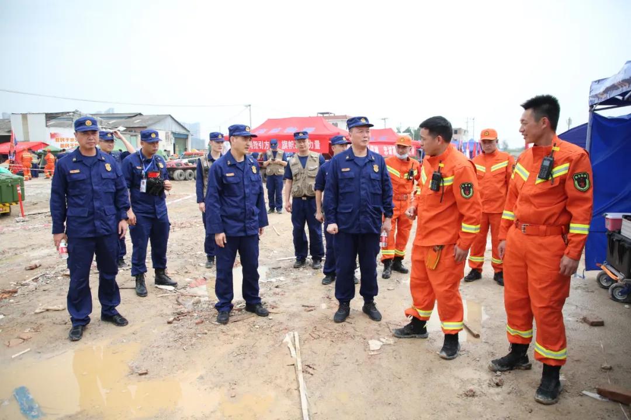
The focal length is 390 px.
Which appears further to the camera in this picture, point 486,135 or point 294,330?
point 486,135

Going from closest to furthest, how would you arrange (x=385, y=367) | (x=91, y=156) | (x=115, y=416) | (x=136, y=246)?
(x=115, y=416) → (x=385, y=367) → (x=91, y=156) → (x=136, y=246)

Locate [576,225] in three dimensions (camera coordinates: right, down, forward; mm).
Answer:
(1844, 109, 2787)

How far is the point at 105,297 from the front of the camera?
4.36m

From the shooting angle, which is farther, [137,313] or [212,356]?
[137,313]

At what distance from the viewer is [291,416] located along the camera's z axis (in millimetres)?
2854

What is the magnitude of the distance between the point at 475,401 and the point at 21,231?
34.3ft

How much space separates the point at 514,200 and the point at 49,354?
452 cm

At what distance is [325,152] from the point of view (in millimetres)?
20969

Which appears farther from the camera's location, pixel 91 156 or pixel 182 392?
pixel 91 156

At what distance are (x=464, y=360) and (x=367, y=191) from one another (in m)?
1.86

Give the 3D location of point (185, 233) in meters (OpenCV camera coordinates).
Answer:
(-2.98, 0.54, 9.04)

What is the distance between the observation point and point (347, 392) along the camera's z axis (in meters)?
3.12

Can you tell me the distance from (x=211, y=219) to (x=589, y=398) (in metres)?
3.61

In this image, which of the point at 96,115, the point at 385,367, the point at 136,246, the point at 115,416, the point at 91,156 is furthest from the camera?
the point at 96,115

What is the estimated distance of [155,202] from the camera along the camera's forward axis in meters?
5.29

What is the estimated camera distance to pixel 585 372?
331 cm

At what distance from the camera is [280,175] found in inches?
446

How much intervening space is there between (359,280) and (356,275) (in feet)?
0.86

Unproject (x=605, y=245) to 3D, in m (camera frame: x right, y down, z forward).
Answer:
(4.16, 0.51, 5.66)

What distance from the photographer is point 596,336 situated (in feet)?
13.0

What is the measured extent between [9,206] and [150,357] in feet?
34.7

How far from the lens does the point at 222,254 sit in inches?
169
